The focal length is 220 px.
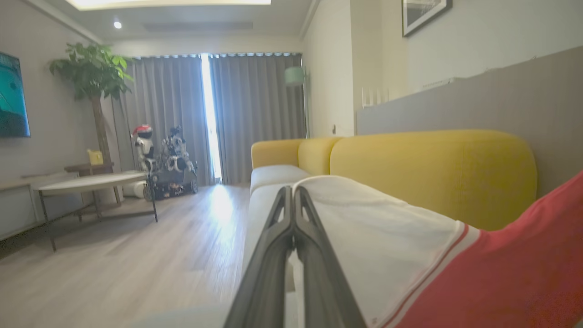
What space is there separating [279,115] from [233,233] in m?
2.45

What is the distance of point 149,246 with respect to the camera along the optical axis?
152.3 centimetres

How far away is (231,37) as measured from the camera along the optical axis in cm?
333.3

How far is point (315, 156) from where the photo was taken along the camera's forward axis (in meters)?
2.04

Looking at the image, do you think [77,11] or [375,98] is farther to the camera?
[77,11]

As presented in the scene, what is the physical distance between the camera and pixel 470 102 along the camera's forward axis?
859mm

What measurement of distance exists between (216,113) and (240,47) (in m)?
1.08

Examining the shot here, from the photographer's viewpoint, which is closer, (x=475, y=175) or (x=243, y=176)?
(x=475, y=175)

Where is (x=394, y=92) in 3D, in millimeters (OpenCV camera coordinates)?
(810, -642, 1739)

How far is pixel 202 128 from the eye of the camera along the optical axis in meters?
3.49

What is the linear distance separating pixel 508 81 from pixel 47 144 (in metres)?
3.49

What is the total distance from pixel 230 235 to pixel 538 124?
5.556 ft

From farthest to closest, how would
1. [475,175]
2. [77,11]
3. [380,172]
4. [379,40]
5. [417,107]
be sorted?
1. [77,11]
2. [379,40]
3. [417,107]
4. [380,172]
5. [475,175]

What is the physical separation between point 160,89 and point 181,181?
1485 millimetres

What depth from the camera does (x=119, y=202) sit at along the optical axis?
264.8 cm

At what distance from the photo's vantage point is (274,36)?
342.7 centimetres

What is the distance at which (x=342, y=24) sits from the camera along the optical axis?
1939 millimetres

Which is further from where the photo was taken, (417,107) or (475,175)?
(417,107)

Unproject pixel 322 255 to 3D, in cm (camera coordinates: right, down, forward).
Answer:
(0.9, 2.5, 6.9)

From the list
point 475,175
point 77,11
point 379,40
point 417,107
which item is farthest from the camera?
point 77,11

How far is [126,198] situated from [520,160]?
381.0 centimetres

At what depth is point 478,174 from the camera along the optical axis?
1.964ft

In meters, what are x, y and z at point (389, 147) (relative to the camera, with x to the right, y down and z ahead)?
(0.413, -0.113, 0.942)
